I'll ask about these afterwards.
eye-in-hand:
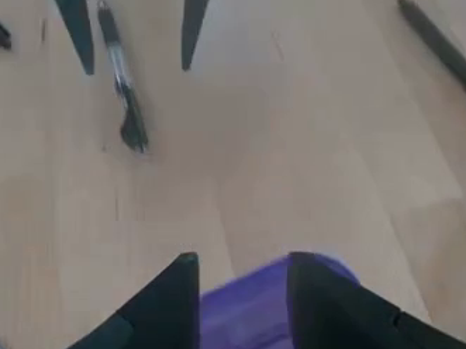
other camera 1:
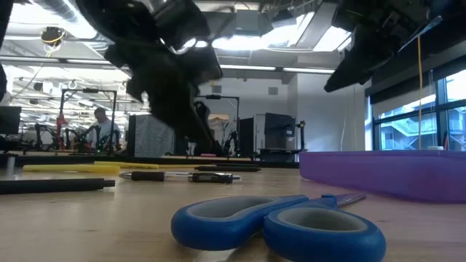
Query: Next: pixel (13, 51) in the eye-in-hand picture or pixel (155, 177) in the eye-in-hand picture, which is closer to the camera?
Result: pixel (155, 177) in the eye-in-hand picture
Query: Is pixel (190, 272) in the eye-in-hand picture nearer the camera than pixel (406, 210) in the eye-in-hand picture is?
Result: yes
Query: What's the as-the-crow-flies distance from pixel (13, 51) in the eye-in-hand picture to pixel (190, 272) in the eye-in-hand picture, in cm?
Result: 30 centimetres
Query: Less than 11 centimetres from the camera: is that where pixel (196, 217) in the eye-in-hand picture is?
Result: no
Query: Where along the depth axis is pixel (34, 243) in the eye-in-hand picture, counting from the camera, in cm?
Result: 25 centimetres
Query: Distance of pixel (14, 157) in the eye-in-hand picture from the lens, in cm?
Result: 28 centimetres
